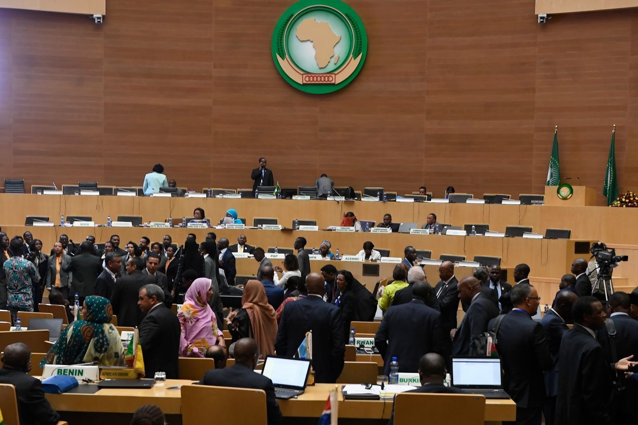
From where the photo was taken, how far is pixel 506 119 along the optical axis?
16.5 metres

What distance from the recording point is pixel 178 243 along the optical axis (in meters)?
12.9

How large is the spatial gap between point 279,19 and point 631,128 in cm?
792

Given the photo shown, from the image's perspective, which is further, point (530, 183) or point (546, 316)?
point (530, 183)

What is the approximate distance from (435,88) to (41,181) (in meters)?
9.17

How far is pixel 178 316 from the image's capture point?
610cm

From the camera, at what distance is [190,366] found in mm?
5539

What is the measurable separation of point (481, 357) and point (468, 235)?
7.84 meters

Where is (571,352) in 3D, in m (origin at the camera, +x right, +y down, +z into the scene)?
(1.56, 0.87, 4.70)

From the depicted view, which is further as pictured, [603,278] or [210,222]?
[210,222]

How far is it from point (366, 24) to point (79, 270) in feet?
31.9

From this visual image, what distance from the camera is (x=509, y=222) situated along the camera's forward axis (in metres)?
13.8

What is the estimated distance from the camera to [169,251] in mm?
10203

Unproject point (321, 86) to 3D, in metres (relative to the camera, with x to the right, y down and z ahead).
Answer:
(0.06, -2.87, 17.33)

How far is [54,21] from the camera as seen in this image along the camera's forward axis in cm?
1717

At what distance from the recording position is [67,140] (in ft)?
56.9

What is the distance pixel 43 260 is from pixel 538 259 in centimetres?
764

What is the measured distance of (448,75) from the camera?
16.8 m

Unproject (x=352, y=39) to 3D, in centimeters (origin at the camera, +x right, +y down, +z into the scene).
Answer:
(75, -387, 1700)

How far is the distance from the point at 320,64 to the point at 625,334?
12967 millimetres

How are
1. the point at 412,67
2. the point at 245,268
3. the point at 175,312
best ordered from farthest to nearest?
1. the point at 412,67
2. the point at 245,268
3. the point at 175,312

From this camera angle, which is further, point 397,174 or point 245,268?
point 397,174

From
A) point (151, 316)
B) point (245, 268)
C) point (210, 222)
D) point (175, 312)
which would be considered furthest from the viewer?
point (210, 222)
